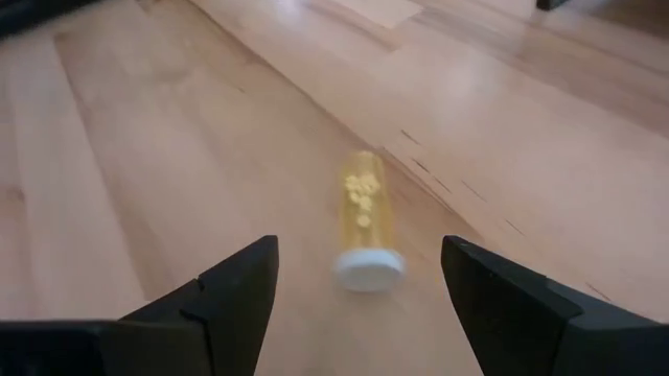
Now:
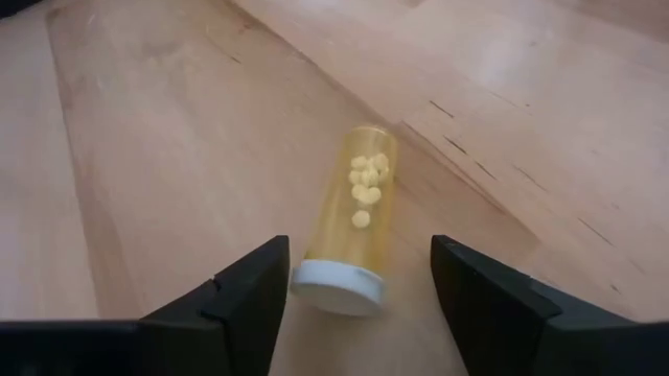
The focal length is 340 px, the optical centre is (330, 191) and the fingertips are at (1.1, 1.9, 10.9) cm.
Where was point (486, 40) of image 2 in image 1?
[444, 84]
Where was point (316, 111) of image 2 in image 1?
[313, 135]
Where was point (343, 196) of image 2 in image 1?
[346, 204]
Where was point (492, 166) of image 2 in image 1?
[447, 182]
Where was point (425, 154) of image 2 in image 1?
[398, 171]
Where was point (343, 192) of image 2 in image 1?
[346, 201]
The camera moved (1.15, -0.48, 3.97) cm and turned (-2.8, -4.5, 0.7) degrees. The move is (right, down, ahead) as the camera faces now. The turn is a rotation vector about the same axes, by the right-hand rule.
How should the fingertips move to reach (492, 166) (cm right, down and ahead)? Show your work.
In image 1: (447, 182)
Lens distortion: small, but the shift is too small to rely on once the turn is undone
Depth ≈ 12.7 cm
Right of the camera = (x - centre x) × depth / focal length = (492 - 330) × 12.7 / 340 = 6.1 cm
Down from the camera = (y - centre y) × depth / focal length = (166 - 191) × 12.7 / 340 = -0.9 cm
Offset = (right, down, depth) - fingertips = (6.1, -0.9, 12.7) - (1.1, 1.9, 10.9) = (5.0, -2.8, 1.8) cm
Between the fingers? no
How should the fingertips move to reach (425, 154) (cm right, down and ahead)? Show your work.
In image 1: (398, 171)
Lens distortion: small
With the camera's turn undone = (398, 171) rotated by (2.8, 4.5, -0.7) degrees = (426, 153)
Shift in x = 426 - 425 = 1 px, too small to triangulate
Depth ≈ 13.6 cm
Right of the camera = (x - centre x) × depth / focal length = (425 - 330) × 13.6 / 340 = 3.8 cm
Down from the camera = (y - centre y) × depth / focal length = (154 - 191) × 13.6 / 340 = -1.5 cm
Offset = (right, down, depth) - fingertips = (3.8, -1.5, 13.6) - (1.1, 1.9, 10.9) = (2.7, -3.4, 2.7) cm
Between the fingers? no
